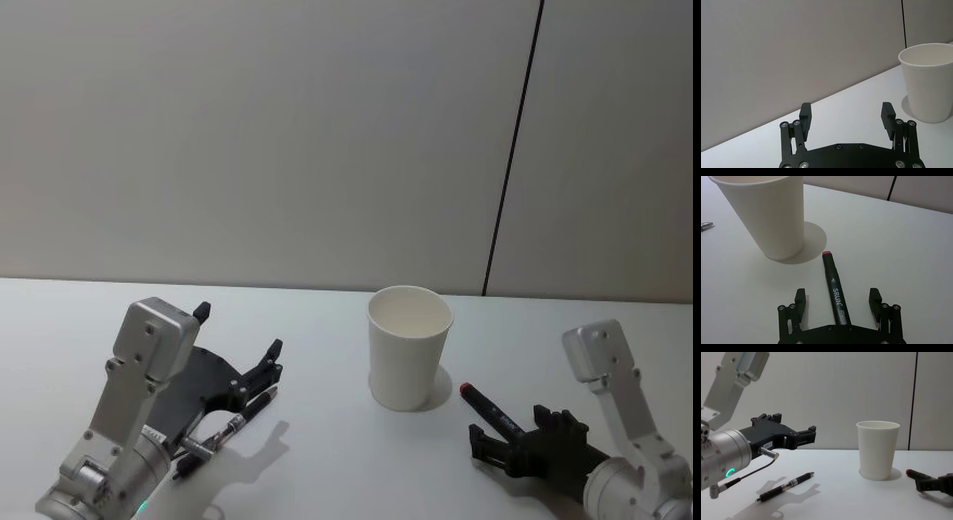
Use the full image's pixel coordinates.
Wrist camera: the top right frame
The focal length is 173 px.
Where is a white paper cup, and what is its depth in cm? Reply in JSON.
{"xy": [930, 82], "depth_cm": 23.9}
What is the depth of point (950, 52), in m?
0.266
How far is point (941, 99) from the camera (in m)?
0.253
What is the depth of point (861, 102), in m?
0.382
